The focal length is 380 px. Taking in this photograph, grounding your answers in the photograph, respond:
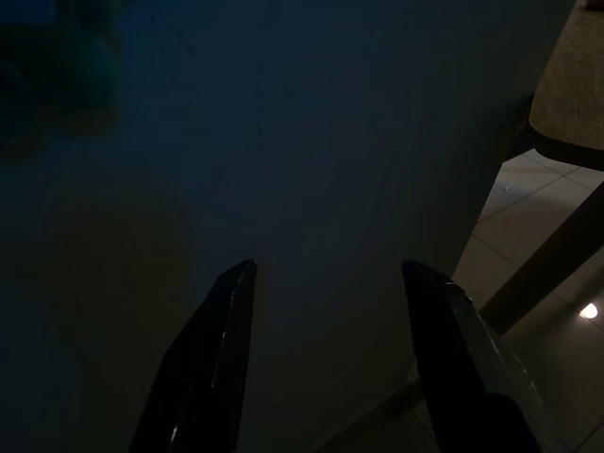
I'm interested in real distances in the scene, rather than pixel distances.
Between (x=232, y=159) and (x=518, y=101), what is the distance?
287mm

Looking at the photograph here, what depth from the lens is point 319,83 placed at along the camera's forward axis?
0.198 m

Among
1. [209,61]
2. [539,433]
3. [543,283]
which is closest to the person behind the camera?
[539,433]

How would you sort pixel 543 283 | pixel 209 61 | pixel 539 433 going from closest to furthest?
pixel 539 433
pixel 209 61
pixel 543 283

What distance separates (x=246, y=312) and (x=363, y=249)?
235 mm

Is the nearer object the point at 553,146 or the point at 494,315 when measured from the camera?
the point at 553,146

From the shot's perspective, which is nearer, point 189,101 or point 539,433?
point 539,433

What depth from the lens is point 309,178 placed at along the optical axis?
0.235 meters

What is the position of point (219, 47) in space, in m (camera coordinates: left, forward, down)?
(0.035, 0.155, -0.074)

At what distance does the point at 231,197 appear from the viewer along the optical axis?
206 mm

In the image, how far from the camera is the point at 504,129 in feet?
1.161

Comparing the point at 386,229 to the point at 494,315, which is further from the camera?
the point at 494,315

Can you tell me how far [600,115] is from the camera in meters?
0.328

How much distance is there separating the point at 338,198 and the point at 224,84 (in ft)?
0.405

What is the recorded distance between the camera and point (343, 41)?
19.1 centimetres

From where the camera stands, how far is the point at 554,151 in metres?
0.328

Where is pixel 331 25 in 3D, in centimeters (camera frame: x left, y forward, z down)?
(-1.4, 18.1, -9.8)

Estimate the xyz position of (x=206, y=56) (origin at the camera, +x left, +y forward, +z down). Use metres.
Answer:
(0.040, 0.153, -0.070)

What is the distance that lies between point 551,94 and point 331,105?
265 millimetres

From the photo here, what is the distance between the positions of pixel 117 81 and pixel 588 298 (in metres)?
1.097

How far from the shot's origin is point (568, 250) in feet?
1.371

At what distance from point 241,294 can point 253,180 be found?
0.402ft

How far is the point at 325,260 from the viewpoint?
29.9cm
